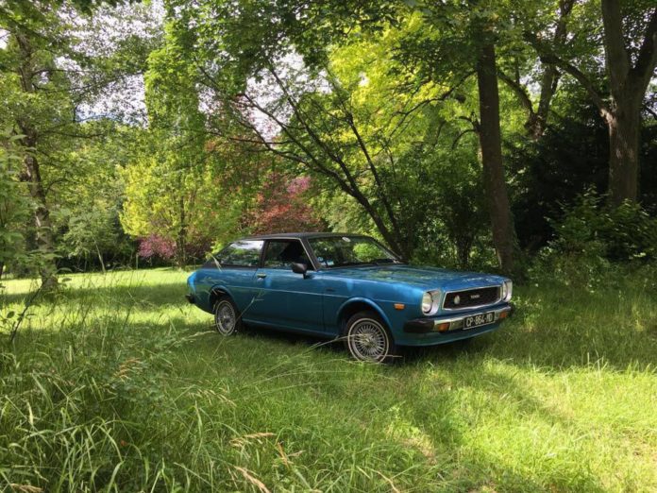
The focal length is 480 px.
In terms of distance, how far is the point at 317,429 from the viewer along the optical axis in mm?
3311

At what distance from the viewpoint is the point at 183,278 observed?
1775cm

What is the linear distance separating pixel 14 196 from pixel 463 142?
17139mm

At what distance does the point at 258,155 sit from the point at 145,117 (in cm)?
409

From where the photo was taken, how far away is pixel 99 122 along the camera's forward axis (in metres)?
13.3

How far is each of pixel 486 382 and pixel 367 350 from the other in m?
1.41

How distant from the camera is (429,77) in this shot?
845 cm

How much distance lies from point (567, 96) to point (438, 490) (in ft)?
50.1

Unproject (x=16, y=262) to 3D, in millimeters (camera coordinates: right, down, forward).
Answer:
(-2126, 106, 3254)

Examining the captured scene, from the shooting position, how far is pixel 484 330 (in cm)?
554

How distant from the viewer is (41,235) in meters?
3.47

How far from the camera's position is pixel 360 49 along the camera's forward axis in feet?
38.9

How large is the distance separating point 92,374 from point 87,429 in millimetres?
458

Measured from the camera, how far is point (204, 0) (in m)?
8.41

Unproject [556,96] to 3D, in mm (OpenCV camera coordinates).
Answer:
(8743, -5738, 18312)

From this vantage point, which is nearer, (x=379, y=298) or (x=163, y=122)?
(x=379, y=298)

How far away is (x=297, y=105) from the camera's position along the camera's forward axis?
10.4 metres

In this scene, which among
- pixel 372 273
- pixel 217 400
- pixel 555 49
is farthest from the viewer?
pixel 555 49

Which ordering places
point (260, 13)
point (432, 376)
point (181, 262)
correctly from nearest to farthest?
point (432, 376), point (260, 13), point (181, 262)

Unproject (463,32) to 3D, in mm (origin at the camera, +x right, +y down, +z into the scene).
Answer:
(2006, -3189, 7121)

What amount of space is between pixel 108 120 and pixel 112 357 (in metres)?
12.3

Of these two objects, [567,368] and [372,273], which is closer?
[567,368]

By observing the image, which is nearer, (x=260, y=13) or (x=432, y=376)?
(x=432, y=376)
